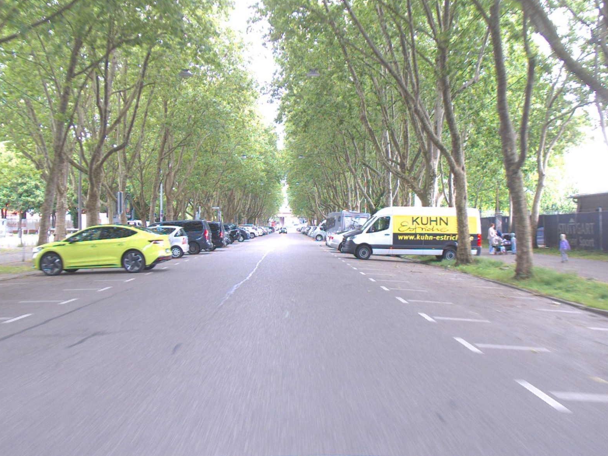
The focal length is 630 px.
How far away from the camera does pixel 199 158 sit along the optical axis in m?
65.8

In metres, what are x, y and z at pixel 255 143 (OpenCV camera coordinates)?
(-5.90, -9.75, 76.24)

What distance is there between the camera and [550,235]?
38105mm

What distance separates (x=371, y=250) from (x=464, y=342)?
22.6 metres

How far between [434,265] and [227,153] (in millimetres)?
49142

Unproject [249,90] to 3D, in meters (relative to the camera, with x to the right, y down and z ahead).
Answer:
(-4.70, -11.27, 53.95)

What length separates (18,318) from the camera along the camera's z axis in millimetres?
10914

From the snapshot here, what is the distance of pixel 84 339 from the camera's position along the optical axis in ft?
28.9

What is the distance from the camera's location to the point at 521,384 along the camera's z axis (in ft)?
20.4

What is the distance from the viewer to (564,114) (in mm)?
37662

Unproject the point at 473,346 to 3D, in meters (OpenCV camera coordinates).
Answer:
(2.19, 1.47, 8.14)

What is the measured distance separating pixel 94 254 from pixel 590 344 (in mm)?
16468

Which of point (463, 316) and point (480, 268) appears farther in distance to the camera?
point (480, 268)

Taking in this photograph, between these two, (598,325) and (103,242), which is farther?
(103,242)

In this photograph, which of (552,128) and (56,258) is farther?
(552,128)

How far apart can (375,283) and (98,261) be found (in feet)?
32.0

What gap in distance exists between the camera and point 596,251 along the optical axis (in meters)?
31.2

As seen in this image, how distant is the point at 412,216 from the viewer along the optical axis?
31184 mm

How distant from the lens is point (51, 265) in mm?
21151

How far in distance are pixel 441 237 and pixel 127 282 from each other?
17994mm

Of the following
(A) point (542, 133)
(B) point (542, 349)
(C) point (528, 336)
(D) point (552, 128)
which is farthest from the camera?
(D) point (552, 128)

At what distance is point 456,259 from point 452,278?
351 inches

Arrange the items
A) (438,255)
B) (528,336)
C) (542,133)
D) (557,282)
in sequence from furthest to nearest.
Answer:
(542,133) > (438,255) > (557,282) > (528,336)
